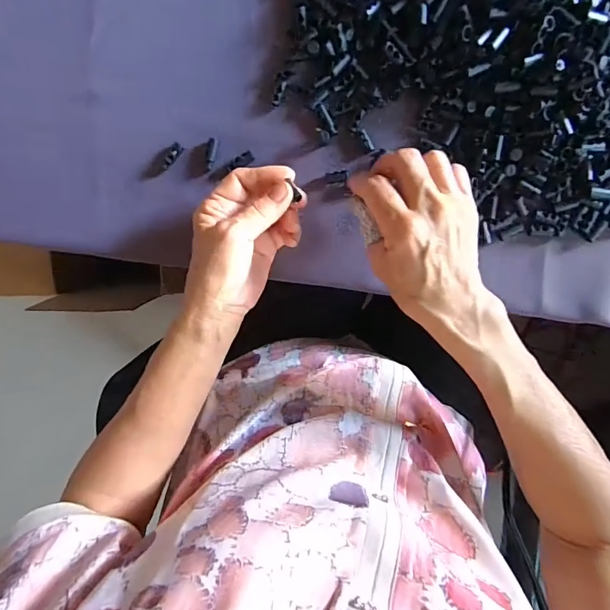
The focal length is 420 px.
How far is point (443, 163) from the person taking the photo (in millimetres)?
281

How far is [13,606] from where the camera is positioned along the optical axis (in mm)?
231

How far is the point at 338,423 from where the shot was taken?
331 mm

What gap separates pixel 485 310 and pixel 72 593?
0.297m

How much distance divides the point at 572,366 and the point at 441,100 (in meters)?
0.737

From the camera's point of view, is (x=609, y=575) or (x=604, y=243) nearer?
(x=609, y=575)

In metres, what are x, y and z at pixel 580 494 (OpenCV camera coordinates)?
(0.194, 0.133, 0.297)

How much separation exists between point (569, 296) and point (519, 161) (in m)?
0.123

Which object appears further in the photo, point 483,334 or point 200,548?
point 483,334

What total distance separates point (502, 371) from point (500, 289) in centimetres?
9.3

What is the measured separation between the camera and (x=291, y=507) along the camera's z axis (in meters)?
0.262

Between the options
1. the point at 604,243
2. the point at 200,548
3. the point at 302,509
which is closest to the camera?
the point at 200,548

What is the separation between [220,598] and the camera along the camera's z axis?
0.666 feet

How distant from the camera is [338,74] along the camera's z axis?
12.64 inches

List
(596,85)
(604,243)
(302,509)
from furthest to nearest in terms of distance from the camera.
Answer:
(604,243), (596,85), (302,509)

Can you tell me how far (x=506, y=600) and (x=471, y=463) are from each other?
0.165 metres

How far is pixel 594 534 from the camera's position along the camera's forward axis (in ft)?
0.981

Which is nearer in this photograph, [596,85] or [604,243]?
[596,85]

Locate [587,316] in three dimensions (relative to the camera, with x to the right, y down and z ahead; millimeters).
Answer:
(238, 10, 356)

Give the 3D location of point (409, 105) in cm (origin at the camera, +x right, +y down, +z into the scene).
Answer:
(8.1, -15.3, 32.5)

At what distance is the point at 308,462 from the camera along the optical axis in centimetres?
31.3

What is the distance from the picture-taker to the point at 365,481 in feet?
1.009

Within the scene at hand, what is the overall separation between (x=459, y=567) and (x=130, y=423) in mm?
245
